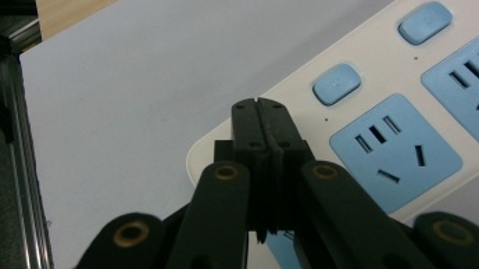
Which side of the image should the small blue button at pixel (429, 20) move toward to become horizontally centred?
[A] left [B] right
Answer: [A]
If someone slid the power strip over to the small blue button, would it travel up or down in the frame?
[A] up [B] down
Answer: [A]
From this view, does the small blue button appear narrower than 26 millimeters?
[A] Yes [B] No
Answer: [A]
